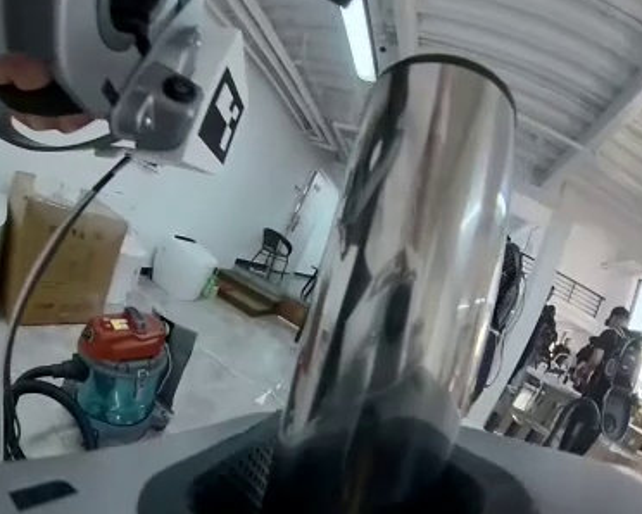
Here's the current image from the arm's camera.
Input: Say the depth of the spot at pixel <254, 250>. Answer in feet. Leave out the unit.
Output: 13
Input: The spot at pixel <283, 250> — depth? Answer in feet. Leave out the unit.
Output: 14
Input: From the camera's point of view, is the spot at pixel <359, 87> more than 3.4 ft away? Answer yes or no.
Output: Yes.
